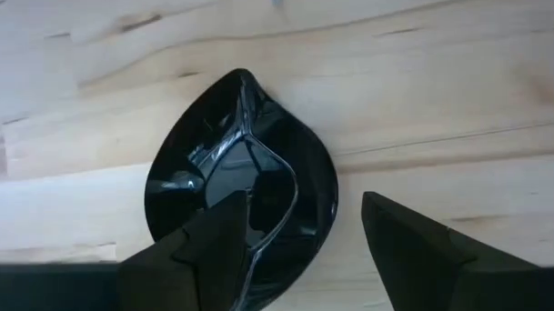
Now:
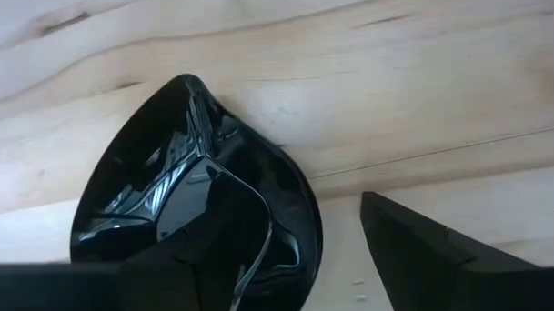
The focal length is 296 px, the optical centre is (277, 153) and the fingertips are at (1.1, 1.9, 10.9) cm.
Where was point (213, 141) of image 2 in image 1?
[255, 120]
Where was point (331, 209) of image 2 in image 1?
[347, 182]
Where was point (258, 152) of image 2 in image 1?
[291, 133]
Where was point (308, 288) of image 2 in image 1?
[318, 248]
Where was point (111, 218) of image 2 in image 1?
[175, 179]
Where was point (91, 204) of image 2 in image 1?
[160, 166]
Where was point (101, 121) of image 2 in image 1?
[167, 102]
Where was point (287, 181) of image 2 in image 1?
[313, 158]
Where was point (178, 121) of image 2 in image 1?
[230, 106]
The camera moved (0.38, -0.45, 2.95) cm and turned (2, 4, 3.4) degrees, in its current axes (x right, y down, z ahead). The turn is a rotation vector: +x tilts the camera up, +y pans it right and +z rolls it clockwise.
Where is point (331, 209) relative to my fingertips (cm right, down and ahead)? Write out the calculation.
In image 1: (347, 182)
Lens distortion: small
Without the rotation = (347, 182) rotated by (-2, -4, -3.4) degrees = (328, 188)
Shift in y = 188 - 209 = -21 px
Pixels from centre = 188 - 153 = 35 px
Depth = (focal length · move down - pixels from centre · move ahead) / shift = (296 · (-0.45) - 35 · 2.95) / (-21) = (-133.2 - 103.25) / (-21) = -236.45 / (-21) = 11.3 cm
Right of the camera = (x - centre x) · depth / focal length = (331 - 277) · 11.3 / 296 = 2.1 cm
Down from the camera = (y - centre y) · depth / focal length = (209 - 153) · 11.3 / 296 = 2.1 cm
From the fingertips = (right, down, depth) - fingertips = (2.1, 2.1, 11.3) - (1.1, 1.9, 10.9) = (1.0, 0.2, 0.4) cm
Is that point where the fingertips would close? yes
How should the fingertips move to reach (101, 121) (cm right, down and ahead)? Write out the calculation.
In image 1: (167, 102)
Lens distortion: small
Without the rotation = (167, 102) rotated by (-2, -4, -3.4) degrees = (141, 119)
Shift in x = 141 - 101 = 40 px
Pixels from centre = 141 - 277 = -136 px
Depth = (focal length · move right - pixels from centre · move ahead) / shift = (296 · 0.38 - (-136) · 2.95) / 40 = (112.48 - (-401.2)) / 40 = 513.68 / 40 = 12.8 cm
Right of the camera = (x - centre x) · depth / focal length = (101 - 277) · 12.8 / 296 = -7.6 cm
Down from the camera = (y - centre y) · depth / focal length = (121 - 153) · 12.8 / 296 = -1.4 cm
From the fingertips = (right, down, depth) - fingertips = (-7.6, -1.4, 12.8) - (1.1, 1.9, 10.9) = (-8.7, -3.3, 1.9) cm
Is that point where the fingertips would close? no
